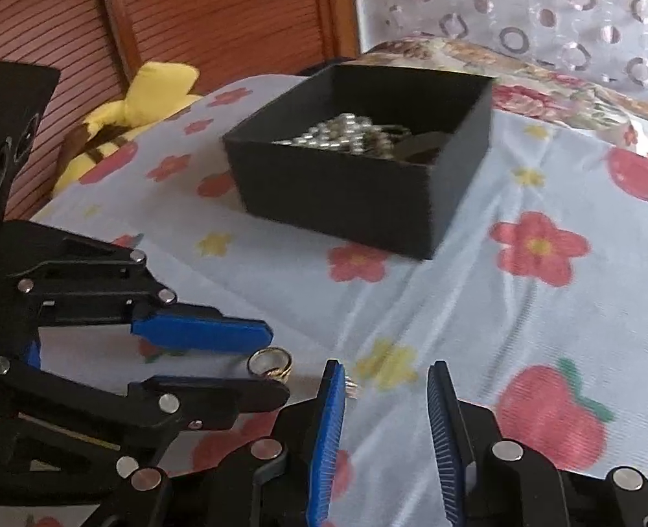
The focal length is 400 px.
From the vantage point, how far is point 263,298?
0.666 ft

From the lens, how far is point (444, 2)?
66.43 inches

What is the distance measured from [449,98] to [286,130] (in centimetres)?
11.3

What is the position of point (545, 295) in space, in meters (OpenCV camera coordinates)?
(0.105, 0.015, 0.169)

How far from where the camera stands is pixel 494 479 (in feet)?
0.217

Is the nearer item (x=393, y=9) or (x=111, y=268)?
(x=111, y=268)

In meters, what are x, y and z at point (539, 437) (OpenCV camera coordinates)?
(0.079, 0.066, 0.124)

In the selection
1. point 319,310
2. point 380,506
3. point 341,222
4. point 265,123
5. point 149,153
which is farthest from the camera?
point 149,153

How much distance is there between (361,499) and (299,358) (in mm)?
68

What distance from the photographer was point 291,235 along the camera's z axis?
234 millimetres

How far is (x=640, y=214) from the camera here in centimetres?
19.3

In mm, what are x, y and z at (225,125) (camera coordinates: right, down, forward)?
(-102, -138, 378)

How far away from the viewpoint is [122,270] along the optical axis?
16.0 cm

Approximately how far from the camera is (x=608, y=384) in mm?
130

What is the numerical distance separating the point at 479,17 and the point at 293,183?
2015 millimetres

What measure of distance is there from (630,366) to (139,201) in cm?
34.8

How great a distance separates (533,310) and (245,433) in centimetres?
13.9

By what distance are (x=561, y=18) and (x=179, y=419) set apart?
6.784 feet

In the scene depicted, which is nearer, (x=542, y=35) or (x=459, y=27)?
(x=542, y=35)

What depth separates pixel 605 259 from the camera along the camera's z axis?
0.577 ft

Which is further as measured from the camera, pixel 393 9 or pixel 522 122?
pixel 393 9

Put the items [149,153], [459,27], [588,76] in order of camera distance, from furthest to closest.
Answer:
[459,27]
[588,76]
[149,153]

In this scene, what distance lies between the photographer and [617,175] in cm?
22.3
